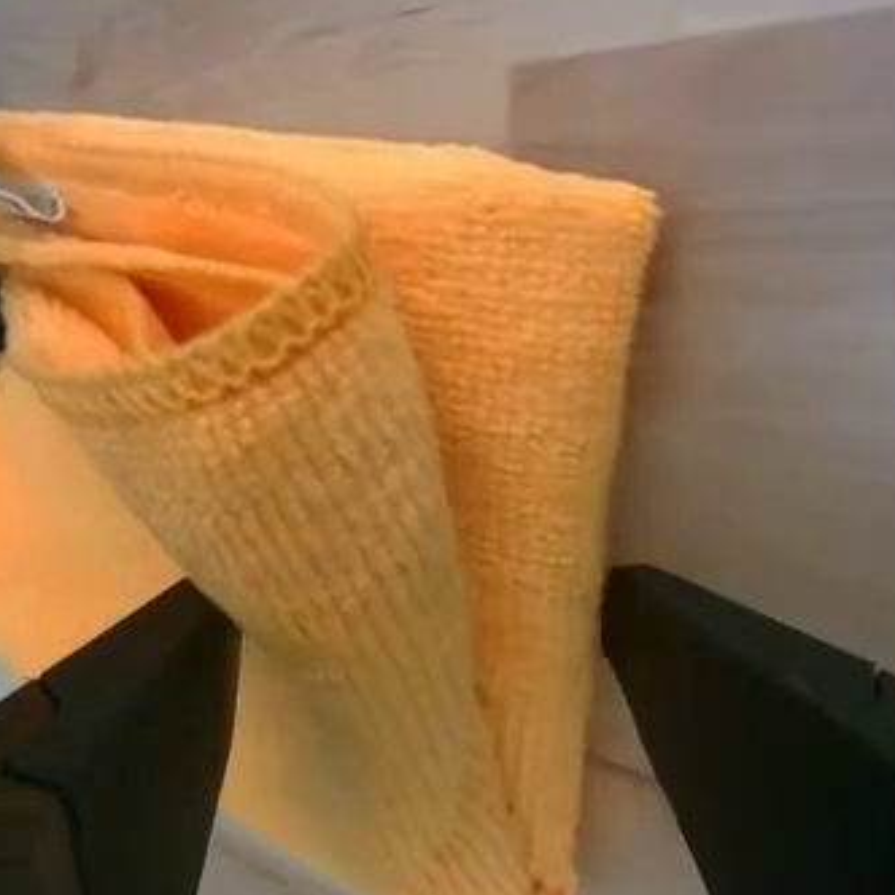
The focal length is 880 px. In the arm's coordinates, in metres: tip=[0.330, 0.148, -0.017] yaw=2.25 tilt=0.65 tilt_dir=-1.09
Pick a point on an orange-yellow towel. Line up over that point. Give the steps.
Orange-yellow towel: pixel (295, 411)
Going straight down, the gripper lands at: (456, 602)
Error right in the picture ≈ -0.004 m
Error up in the picture ≈ 0.027 m
Picture right, in the arm's axes = (cos(yaw), sin(yaw)) = (cos(2.25), sin(2.25)) = (-0.628, 0.778)
Picture up, in the arm's axes = (-sin(yaw), cos(yaw)) = (-0.778, -0.628)
Move = error right × picture right + error up × picture up = -0.004 × (-0.628, 0.778) + 0.027 × (-0.778, -0.628) = (-0.018, -0.020) m
Goal = tip + move = (0.330, 0.148) + (-0.018, -0.020) = (0.312, 0.128) m
Length of the move = √((-0.018)² + (-0.020)²) = 0.027 m
Already lined up (within 0.02 m)? 0.027 ≥ 0.02, so no
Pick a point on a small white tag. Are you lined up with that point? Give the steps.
Small white tag: pixel (31, 198)
Going straight down, the gripper lands at: (456, 602)
Error right in the picture ≈ -0.059 m
Error up in the picture ≈ 0.049 m
Picture right, in the arm's axes = (cos(yaw), sin(yaw)) = (cos(2.25), sin(2.25)) = (-0.628, 0.778)
Picture up, in the arm's axes = (-sin(yaw), cos(yaw)) = (-0.778, -0.628)
Move = error right × picture right + error up × picture up = -0.059 × (-0.628, 0.778) + 0.049 × (-0.778, -0.628) = (-0.001, -0.077) m
Goal = tip + move = (0.330, 0.148) + (-0.001, -0.077) = (0.329, 0.071) m
Length of the move = √((-0.001)² + (-0.077)²) = 0.077 m
Lined up (within 0.02 m)? 0.077 ≥ 0.02, so no
